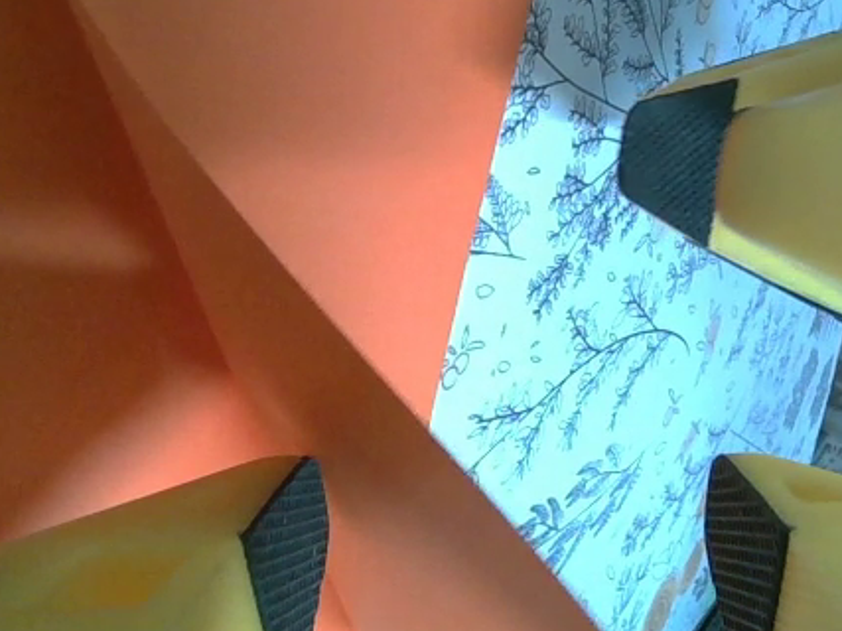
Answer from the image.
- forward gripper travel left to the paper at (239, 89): 1.0 inches
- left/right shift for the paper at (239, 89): Left 1.4 inches
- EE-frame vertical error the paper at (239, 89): Up 1.7 inches
